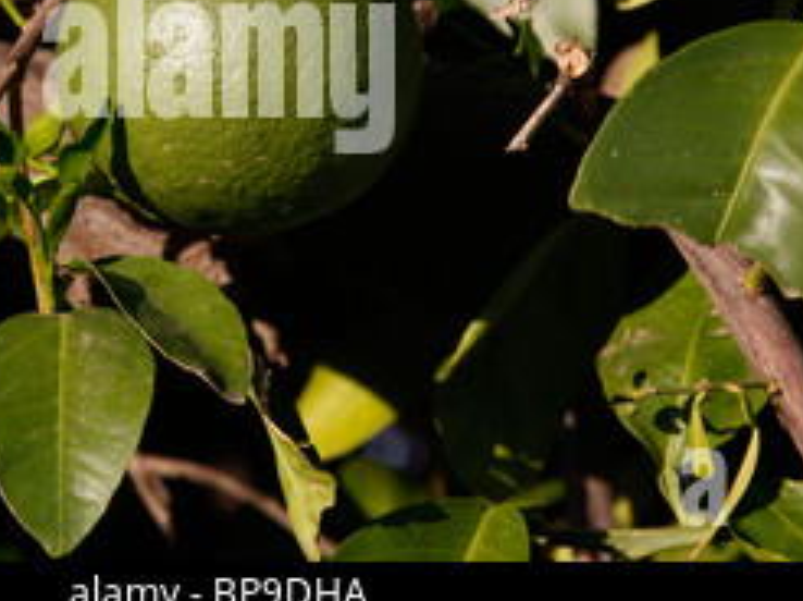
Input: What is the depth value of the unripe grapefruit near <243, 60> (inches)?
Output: 23.1 in.
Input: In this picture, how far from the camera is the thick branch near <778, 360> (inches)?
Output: 24.7 in.
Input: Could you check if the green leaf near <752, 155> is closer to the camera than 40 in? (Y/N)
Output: Y.
